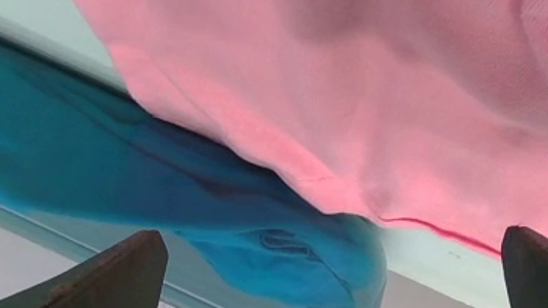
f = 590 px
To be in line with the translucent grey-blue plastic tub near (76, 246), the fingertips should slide 4.2 inches to the left.
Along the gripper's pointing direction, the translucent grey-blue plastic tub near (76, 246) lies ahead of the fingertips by 2.0 inches.
